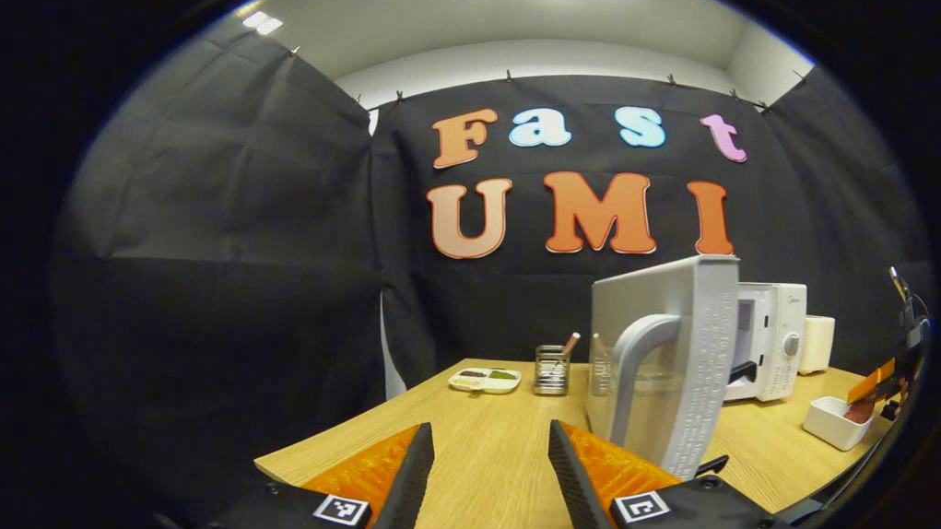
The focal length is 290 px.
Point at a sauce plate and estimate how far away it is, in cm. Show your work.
Pixel: (485, 380)
Endpoints: (448, 381), (521, 381)
Apparent span = 521 − 448 = 73 px
Actual span ≈ 17.0 cm
Distance = focal length × actual span ÷ apparent span = 290 × 17.0 ÷ 73 = 67.5 cm
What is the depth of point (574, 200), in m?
0.882
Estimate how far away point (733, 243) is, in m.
0.716
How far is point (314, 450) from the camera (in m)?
0.287
